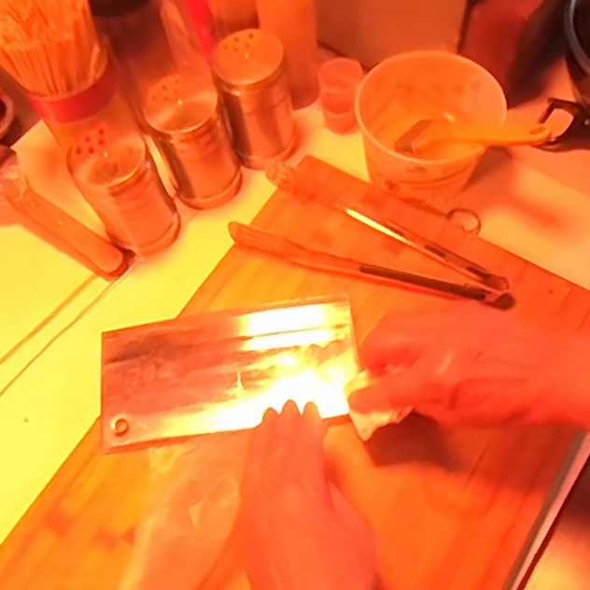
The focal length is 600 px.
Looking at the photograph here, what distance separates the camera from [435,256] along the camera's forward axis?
496mm

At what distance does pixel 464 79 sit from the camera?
522 millimetres

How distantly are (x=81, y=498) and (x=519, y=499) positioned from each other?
1.022ft

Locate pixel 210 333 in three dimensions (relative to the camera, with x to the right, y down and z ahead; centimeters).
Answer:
(-6.8, 3.1, 48.7)

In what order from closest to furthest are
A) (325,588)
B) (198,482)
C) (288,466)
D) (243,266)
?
(325,588)
(288,466)
(198,482)
(243,266)

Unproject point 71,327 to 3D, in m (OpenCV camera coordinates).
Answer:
(-0.191, 0.028, 0.515)

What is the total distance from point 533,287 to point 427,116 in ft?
0.624

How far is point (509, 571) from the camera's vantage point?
40.1cm

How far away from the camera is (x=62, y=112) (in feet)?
1.624

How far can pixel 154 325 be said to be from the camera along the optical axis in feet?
1.610

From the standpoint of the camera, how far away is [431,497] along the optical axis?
42.0cm

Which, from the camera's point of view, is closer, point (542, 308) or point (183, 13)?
point (542, 308)

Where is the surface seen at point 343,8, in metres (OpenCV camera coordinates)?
(0.047, -0.277, 0.583)

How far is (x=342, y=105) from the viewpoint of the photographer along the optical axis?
1.798 ft

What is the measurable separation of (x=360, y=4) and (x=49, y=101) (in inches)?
11.67

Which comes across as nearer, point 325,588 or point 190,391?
point 325,588

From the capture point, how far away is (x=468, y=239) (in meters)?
0.506

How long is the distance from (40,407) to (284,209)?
26.1cm

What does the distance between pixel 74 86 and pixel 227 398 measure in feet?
0.889

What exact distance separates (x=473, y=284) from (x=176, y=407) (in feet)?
0.822

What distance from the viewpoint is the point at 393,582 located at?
1.318 feet

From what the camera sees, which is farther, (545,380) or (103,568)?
(103,568)

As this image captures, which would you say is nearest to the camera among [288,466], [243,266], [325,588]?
[325,588]
